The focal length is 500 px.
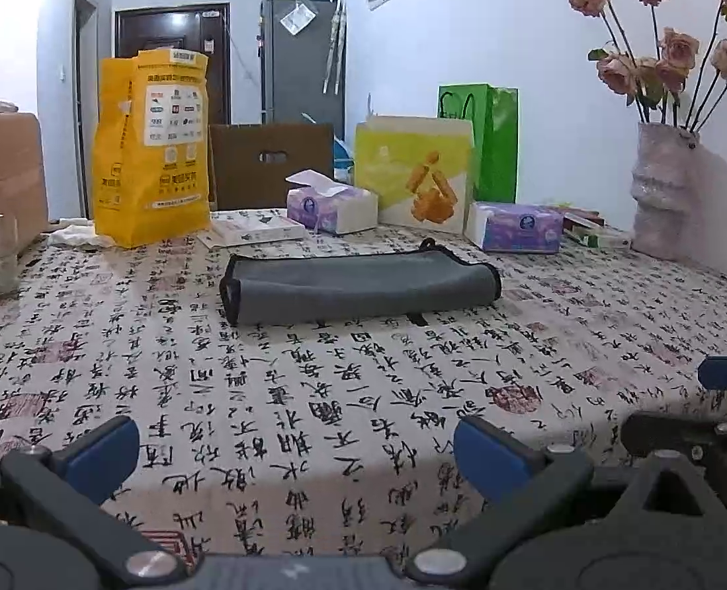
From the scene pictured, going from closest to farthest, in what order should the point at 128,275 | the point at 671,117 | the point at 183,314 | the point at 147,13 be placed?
the point at 183,314, the point at 128,275, the point at 671,117, the point at 147,13

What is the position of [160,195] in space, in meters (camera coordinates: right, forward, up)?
(-0.311, 0.708, 0.155)

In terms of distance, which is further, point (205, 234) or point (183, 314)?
point (205, 234)

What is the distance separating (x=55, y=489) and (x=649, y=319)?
608 mm

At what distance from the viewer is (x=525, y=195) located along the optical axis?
143.6cm

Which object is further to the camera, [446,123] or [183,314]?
[446,123]

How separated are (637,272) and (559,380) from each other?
429 mm

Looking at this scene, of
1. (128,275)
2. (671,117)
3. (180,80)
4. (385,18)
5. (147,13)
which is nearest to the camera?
(128,275)

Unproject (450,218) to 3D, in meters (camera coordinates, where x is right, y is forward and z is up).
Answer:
(0.154, 0.848, 0.133)

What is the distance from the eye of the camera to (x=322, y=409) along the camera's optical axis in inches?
13.42

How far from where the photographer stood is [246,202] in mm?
1517

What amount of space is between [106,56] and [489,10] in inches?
160.81

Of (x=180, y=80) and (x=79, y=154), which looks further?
(x=79, y=154)

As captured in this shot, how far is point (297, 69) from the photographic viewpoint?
10.425 feet

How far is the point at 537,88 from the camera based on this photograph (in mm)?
1289

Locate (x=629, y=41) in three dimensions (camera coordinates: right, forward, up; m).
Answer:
(0.622, 0.895, 0.563)

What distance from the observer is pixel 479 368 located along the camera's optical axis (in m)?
0.41

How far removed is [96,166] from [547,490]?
81.7 centimetres

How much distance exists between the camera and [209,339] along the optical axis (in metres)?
0.43

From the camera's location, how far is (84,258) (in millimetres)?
660

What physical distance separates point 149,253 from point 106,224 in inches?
4.56

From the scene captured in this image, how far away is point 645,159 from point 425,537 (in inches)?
30.47

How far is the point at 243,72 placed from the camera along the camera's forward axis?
4538 millimetres
